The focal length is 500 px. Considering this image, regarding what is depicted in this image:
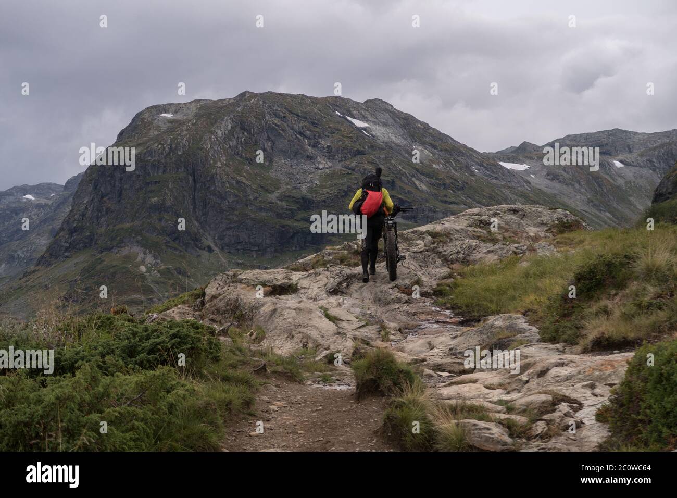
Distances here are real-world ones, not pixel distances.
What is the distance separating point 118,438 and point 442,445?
9.88 feet

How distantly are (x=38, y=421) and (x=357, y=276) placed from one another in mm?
12056

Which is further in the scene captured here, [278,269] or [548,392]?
[278,269]

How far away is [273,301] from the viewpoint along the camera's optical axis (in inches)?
538

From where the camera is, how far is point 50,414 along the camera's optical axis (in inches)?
174

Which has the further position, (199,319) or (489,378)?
(199,319)

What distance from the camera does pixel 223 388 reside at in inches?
262

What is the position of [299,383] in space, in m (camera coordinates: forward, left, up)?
(8.35, 0.66, -2.27)

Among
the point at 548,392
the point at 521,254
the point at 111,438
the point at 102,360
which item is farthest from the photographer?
the point at 521,254

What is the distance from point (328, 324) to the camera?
1185cm

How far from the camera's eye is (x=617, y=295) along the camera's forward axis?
8133 mm

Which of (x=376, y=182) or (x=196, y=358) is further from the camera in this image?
(x=376, y=182)

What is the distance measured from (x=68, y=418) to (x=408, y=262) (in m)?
13.5

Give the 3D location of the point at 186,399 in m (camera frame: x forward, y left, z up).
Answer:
(5.54, 1.70, -1.68)

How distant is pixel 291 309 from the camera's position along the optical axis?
497 inches

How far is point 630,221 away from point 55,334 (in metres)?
22.8

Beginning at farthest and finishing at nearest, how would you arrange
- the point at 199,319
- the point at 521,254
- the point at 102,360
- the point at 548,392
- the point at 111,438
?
the point at 521,254 → the point at 199,319 → the point at 102,360 → the point at 548,392 → the point at 111,438

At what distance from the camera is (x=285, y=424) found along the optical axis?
20.6 ft

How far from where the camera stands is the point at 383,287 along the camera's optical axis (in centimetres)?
1496

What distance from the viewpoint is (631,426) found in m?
4.43

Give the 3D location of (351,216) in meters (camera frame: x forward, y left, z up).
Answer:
(15.92, -0.41, 1.03)

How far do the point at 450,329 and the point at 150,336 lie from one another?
22.7 feet

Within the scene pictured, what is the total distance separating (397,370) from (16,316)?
6817 mm
